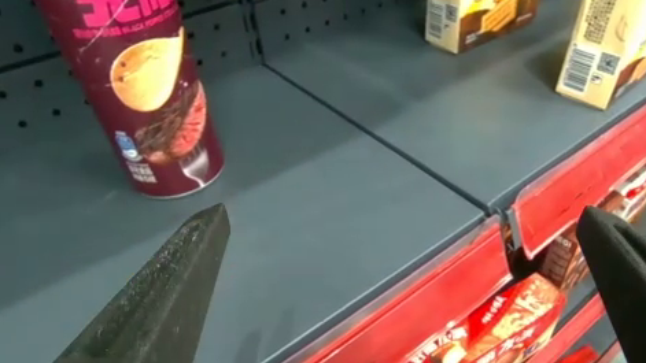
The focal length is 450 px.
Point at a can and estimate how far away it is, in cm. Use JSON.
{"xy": [115, 29], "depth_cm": 22.5}
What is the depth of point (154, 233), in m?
0.272
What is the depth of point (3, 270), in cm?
25.8
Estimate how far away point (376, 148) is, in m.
0.318
